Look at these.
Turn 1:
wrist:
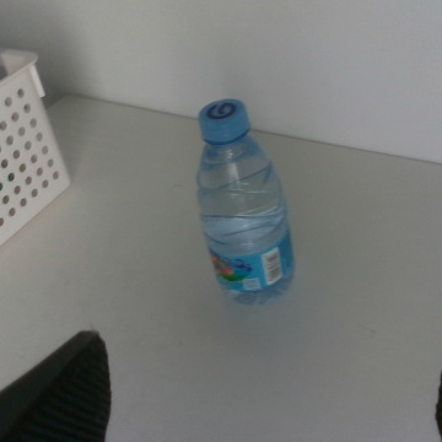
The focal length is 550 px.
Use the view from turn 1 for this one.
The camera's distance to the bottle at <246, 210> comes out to 38.5 cm.
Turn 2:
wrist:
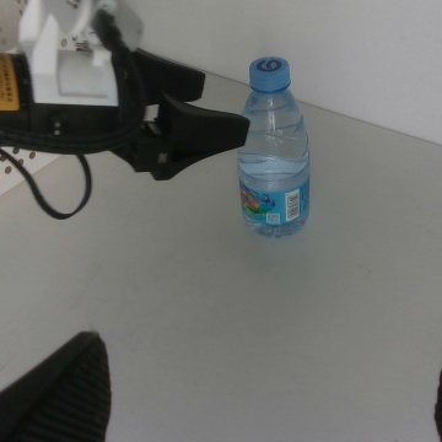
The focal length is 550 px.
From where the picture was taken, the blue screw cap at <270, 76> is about 42.5 cm away.
